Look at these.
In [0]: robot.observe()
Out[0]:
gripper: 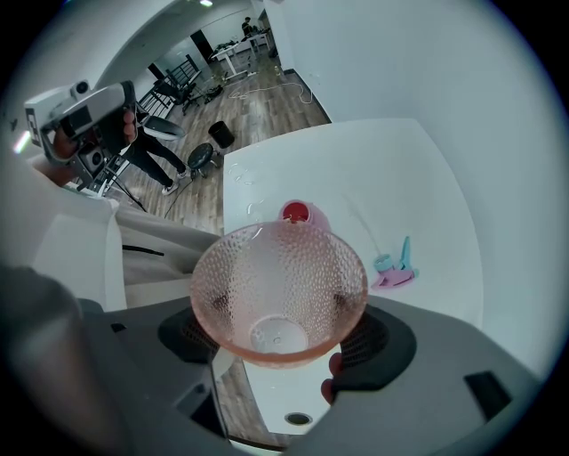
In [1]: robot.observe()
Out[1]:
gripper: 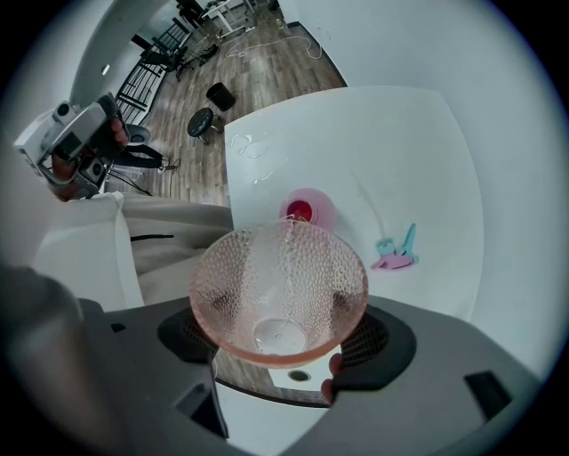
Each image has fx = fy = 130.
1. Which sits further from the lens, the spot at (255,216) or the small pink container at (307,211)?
the spot at (255,216)
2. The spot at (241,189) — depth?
11.7 inches
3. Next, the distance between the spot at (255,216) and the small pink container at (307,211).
7.7 inches
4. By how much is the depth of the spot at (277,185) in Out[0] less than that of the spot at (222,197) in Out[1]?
38.0 inches
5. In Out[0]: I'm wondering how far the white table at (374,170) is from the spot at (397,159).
3.2 inches
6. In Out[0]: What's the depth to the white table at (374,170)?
10.0 inches
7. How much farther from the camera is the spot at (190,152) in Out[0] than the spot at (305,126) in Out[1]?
57.6 inches
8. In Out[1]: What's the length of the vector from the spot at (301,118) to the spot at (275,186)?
6.7 inches
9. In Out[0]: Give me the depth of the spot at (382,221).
9.0 inches
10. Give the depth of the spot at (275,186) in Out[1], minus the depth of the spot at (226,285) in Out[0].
8.1 inches
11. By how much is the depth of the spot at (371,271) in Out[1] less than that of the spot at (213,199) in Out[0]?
44.6 inches
